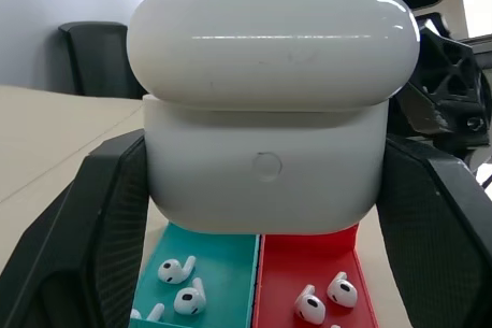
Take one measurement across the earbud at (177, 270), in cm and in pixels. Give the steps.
True size: about 2.6 cm
Edge pixels: (158, 274), (193, 268)
Apparent size = sqrt((193 - 158)^2 + (274 - 268)^2) = 36 px
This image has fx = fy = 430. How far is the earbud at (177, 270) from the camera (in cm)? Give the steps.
Distance = focal length * true size / apparent size = 430 * 2.6 / 36 = 31.1 cm
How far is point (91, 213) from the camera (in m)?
0.07
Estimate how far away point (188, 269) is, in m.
0.32
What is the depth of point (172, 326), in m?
0.21
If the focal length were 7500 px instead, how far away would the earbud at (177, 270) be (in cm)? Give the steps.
Distance = focal length * true size / apparent size = 7500 * 2.6 / 36 = 541.7 cm
